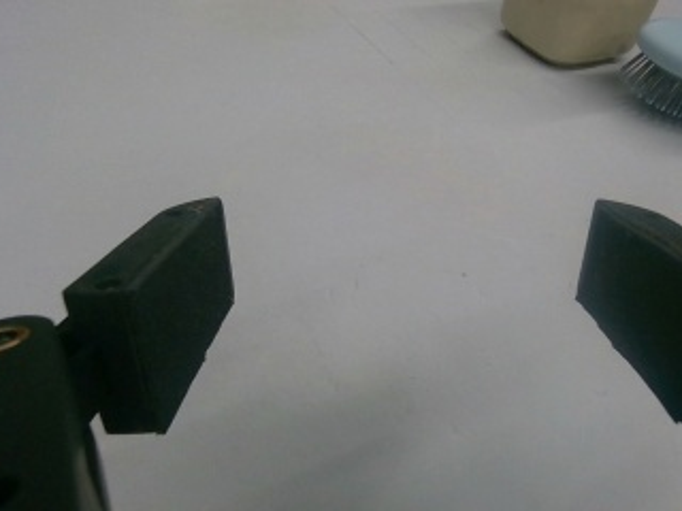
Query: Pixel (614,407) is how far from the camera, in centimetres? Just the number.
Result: 14
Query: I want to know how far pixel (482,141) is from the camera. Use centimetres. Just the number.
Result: 24
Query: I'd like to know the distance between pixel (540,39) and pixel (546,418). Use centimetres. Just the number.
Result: 26
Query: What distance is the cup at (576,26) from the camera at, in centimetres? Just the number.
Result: 28
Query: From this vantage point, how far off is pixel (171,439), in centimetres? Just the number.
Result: 13
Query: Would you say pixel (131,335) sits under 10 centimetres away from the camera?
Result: yes
